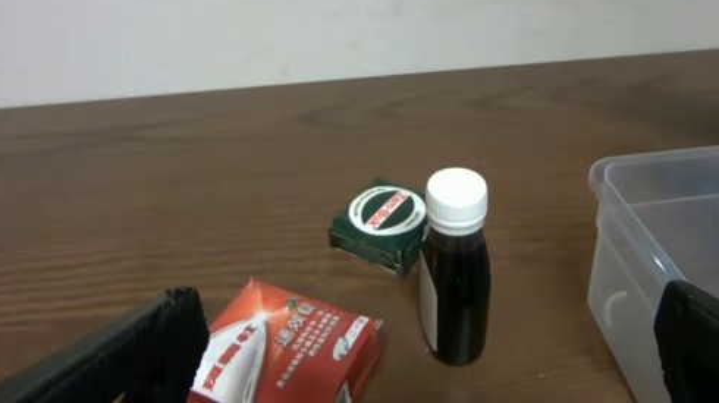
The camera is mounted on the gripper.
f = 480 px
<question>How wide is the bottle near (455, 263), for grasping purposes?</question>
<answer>3.5 centimetres</answer>
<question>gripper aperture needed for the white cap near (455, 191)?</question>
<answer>2.8 centimetres</answer>
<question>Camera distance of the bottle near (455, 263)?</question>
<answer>23.5 centimetres</answer>
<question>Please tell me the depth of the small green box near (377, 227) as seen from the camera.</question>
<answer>33.5 centimetres</answer>
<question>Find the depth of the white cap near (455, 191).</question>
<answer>22.6 centimetres</answer>
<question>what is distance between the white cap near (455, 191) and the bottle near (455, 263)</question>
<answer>3.8 centimetres</answer>
